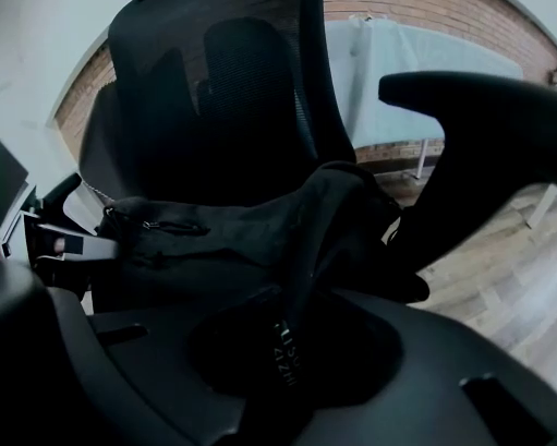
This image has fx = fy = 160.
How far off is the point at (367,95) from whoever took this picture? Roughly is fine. 24 cm.
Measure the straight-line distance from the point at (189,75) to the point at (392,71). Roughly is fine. 39 cm.
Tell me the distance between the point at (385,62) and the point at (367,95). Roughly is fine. 8 cm.
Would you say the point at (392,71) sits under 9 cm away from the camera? No.
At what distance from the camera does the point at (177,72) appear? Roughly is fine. 20 cm.
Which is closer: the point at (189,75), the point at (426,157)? The point at (189,75).
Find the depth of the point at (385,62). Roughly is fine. 19 cm.
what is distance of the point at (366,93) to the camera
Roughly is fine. 24 cm.
